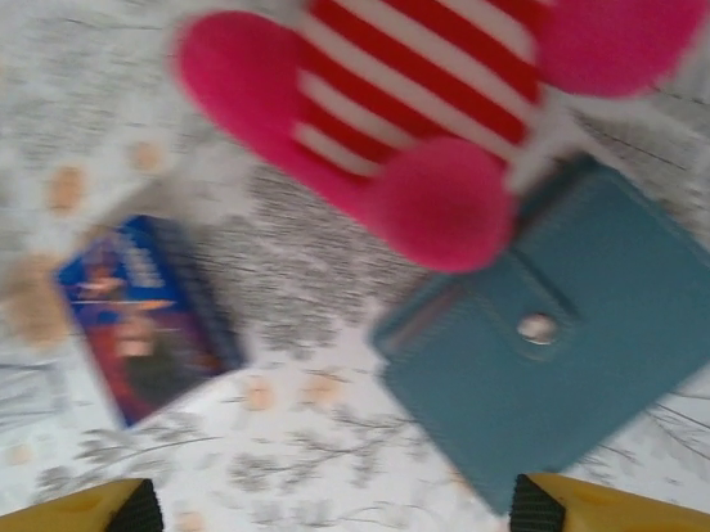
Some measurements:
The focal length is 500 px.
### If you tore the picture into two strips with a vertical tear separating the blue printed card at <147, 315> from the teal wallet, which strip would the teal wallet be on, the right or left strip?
right

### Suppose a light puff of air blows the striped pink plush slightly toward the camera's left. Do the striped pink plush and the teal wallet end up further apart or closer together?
further apart

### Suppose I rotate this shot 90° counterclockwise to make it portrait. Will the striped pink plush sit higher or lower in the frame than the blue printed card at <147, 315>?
higher

